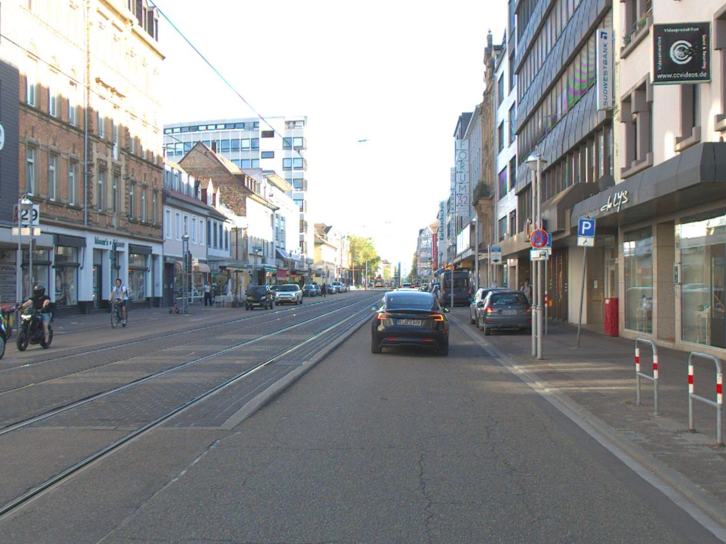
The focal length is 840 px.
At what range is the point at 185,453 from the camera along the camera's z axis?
7.66 metres

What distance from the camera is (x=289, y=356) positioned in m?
18.1

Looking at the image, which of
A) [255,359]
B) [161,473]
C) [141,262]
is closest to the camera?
[161,473]

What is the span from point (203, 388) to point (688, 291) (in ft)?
40.5

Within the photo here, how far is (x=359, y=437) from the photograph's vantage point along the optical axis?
867cm

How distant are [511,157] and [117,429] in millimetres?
45562

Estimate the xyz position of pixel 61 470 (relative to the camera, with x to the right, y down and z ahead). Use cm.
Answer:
(-250, 157, 691)

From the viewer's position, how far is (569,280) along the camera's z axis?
3404cm

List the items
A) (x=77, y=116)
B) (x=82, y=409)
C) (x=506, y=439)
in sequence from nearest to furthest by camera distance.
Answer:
(x=506, y=439) → (x=82, y=409) → (x=77, y=116)

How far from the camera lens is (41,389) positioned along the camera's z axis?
12.6 m

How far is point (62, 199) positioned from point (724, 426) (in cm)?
3647

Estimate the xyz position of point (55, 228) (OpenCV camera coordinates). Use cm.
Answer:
(-1457, -195, 3945)

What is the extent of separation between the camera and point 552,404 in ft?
38.9

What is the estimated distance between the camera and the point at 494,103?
61.8 metres

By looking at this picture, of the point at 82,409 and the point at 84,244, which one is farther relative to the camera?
the point at 84,244

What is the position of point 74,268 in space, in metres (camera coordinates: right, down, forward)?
(-14.56, -0.15, 42.14)

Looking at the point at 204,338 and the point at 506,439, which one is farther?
the point at 204,338

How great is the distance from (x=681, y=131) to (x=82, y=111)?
106 feet

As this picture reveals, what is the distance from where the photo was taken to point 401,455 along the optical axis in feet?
25.8

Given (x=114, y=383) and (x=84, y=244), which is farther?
(x=84, y=244)

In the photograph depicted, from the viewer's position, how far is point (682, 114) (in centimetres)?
1974

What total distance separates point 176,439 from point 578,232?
14820 mm

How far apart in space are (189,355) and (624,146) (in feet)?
47.2
